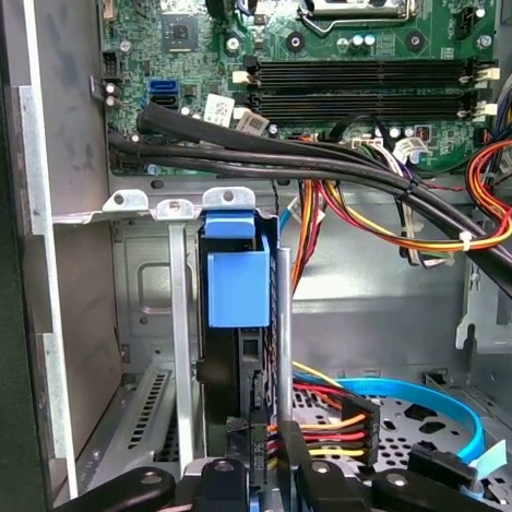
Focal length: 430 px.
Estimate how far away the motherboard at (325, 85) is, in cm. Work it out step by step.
True size ≈ 23.8 cm
Edges: (105, 85), (490, 85)
Size in pixels = 490 − 105 = 385 px
Depth = focal length × true size ÷ size in pixels = 430 × 23.8 ÷ 385 = 26.6 cm
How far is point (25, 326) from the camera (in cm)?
13.4
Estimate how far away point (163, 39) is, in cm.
26.8
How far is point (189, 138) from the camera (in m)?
0.215
